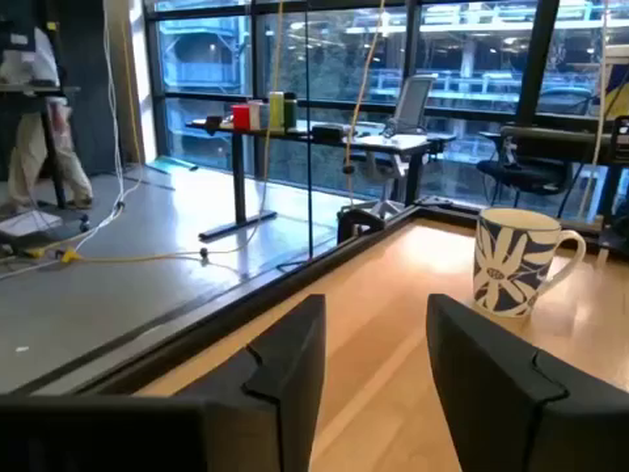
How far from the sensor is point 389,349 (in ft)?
1.368

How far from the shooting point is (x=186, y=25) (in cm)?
411.4

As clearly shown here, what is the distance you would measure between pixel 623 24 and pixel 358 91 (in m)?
1.761

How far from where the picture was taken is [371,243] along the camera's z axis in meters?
0.675

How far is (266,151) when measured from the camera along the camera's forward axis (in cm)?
344.2

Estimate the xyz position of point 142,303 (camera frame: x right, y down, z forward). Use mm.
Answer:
(-851, 335, 2114)

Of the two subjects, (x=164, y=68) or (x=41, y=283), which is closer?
(x=41, y=283)

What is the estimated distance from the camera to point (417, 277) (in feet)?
1.874

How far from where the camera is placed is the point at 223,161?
437.5 centimetres

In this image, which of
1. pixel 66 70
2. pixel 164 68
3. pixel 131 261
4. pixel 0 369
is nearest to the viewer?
pixel 0 369

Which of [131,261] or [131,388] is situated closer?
[131,388]

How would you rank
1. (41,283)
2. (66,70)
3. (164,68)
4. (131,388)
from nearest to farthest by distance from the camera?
1. (131,388)
2. (41,283)
3. (66,70)
4. (164,68)

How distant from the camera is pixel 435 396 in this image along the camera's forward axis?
0.355 metres

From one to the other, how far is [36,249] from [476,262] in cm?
278.9

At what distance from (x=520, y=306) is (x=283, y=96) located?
2105 millimetres

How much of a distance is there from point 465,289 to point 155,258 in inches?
93.15

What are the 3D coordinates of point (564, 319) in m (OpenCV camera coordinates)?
(0.287, 0.096, 0.475)

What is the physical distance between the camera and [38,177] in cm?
353.6

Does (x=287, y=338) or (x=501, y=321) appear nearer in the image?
(x=287, y=338)

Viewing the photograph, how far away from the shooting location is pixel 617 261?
25.18 inches

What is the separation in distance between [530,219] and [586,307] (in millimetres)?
137

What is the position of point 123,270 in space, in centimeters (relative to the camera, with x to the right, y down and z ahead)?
(-109.4, 20.0, 245.9)

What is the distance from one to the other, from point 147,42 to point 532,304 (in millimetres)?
4752
